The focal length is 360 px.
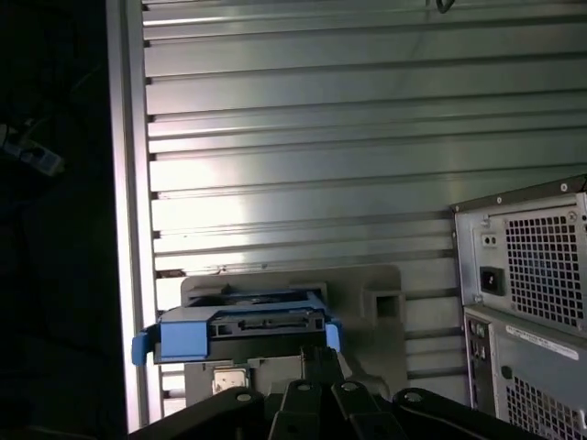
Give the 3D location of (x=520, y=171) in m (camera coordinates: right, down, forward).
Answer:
(0.237, -0.055, 0.375)

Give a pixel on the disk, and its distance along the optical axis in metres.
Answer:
(239,328), 0.208 metres

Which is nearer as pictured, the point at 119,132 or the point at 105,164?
the point at 119,132

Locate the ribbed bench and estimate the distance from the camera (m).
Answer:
(302, 138), 0.372 m

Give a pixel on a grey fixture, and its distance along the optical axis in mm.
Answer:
(385, 297), 331 mm

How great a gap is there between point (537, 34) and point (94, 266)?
1.249 meters

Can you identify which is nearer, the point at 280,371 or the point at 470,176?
the point at 280,371

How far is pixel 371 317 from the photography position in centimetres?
32.5

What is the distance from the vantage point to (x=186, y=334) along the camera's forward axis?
204 millimetres

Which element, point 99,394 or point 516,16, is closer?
point 516,16

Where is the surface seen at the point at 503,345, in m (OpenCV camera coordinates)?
(0.171, 0.098, 0.292)

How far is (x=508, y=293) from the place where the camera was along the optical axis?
0.995 ft

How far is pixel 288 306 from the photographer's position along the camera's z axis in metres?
0.245

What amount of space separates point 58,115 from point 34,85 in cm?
12.8

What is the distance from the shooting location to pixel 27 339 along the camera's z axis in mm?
1151

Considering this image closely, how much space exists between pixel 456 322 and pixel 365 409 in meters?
0.307

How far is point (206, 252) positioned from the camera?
0.365 meters

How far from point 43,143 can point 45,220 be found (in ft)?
0.833

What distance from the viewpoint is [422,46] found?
0.379 m

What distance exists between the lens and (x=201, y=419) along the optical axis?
94 millimetres
